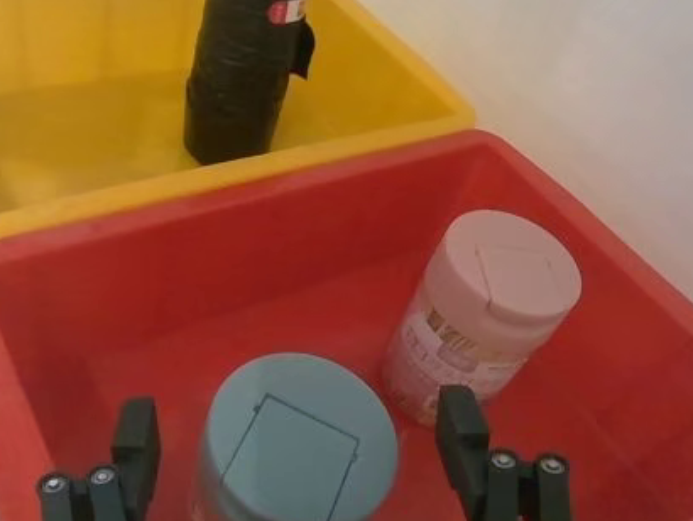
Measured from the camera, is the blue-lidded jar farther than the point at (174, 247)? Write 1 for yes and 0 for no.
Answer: 0
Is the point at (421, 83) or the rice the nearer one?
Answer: Not found
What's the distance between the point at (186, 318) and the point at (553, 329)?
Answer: Approx. 13.7 cm
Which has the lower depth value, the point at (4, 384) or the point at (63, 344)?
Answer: The point at (4, 384)
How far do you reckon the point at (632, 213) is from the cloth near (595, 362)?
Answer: Not in view
